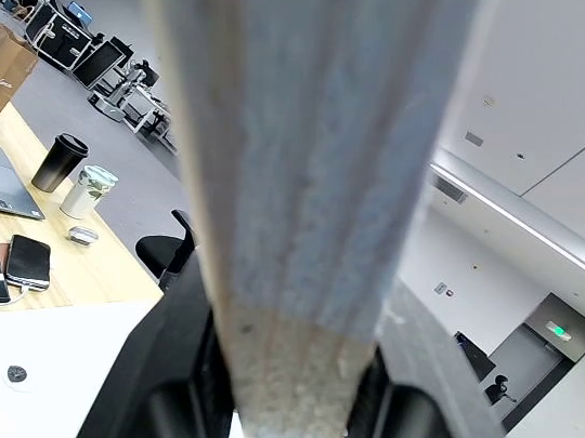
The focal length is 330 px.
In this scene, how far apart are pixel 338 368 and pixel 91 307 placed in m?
0.769

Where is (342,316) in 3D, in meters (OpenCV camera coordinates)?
(0.009, 0.017, 0.056)

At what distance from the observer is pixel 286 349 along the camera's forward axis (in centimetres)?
6.0

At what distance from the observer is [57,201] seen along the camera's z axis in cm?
95.0

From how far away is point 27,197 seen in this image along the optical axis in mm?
842

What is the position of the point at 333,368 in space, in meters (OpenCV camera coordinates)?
(0.008, 0.029, 0.062)

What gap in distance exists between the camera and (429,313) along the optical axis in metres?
0.066

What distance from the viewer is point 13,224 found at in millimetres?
732

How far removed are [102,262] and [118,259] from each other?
0.220 ft

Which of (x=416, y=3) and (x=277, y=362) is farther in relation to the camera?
(x=277, y=362)

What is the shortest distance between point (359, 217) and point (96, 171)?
41.88 inches

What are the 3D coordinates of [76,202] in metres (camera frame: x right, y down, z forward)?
(-0.611, -0.045, 0.930)

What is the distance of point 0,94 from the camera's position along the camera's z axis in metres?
1.060

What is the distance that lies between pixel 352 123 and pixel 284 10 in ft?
0.048

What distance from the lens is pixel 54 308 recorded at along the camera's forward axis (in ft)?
2.004

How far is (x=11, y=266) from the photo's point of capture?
614 mm

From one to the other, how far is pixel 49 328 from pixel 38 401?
0.149 metres

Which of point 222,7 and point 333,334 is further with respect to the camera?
point 333,334

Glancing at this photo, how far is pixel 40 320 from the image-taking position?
22.31 inches

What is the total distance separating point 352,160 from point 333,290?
22 millimetres
